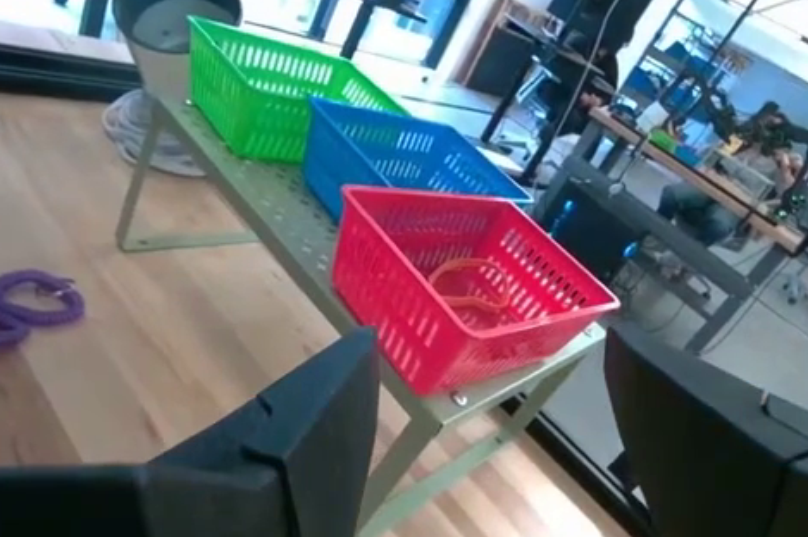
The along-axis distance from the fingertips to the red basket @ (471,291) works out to 0.255 m.
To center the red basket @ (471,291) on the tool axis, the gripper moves 0.002 m right and 0.108 m down.
